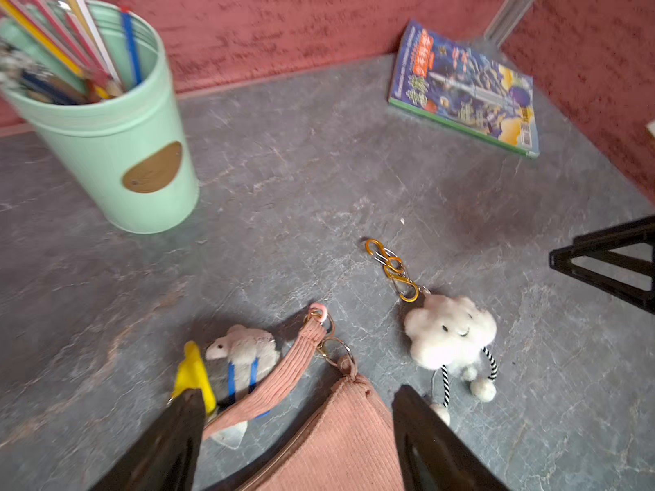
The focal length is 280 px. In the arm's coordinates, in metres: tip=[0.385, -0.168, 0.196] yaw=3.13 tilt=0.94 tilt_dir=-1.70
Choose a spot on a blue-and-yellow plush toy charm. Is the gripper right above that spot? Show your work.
Blue-and-yellow plush toy charm: pixel (231, 366)
Going straight down, the gripper lands at: (268, 394)
Error right in the picture: about -0.030 m
Error up in the picture: about 0.019 m
Picture right, in the arm's axes = (cos(yaw), sin(yaw)) = (cos(3.13), sin(3.13)) = (-1.000, 0.012)
Picture up, in the arm's axes = (-sin(yaw), cos(yaw)) = (-0.012, -1.000)
Move = error right * picture right + error up * picture up = -0.030 * (-1.000, 0.012) + 0.019 * (-0.012, -1.000) = (0.030, -0.019) m
New position = tip + move = (0.385, -0.168) + (0.030, -0.019) = (0.415, -0.187) m
Length of the move = sqrt(0.030^2 + (-0.019)^2) = 0.036 m
Lined up (within 0.02 m)? 0.036 >= 0.02, so no
